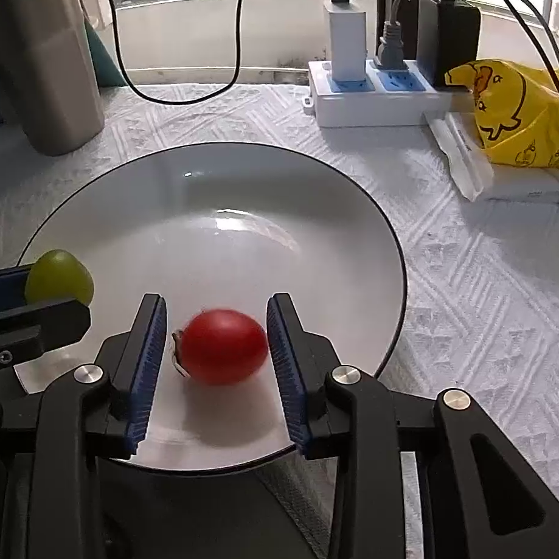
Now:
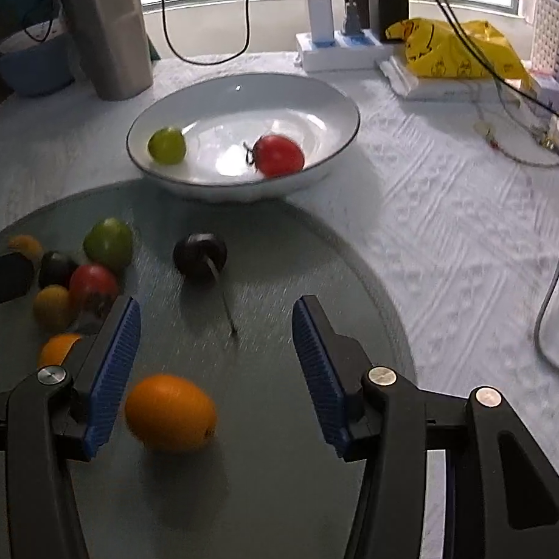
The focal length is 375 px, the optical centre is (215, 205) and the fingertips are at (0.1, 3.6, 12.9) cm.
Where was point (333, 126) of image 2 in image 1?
[358, 276]
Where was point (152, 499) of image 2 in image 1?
out of view
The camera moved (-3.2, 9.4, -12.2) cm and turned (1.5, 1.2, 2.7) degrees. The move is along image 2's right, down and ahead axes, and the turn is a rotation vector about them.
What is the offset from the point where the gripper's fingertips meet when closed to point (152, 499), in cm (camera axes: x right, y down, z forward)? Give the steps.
Match in image 1: out of view, so can't triangulate
Estimated depth ≈ 11.9 cm
Right of the camera ≈ -2.6 cm
Down from the camera ≈ 12.3 cm
Offset = (right, down, depth) - fingertips = (-2.6, 12.3, 11.9) - (0.1, 3.6, 12.9) = (-2.7, 8.7, -1.0) cm
Between the fingers? no
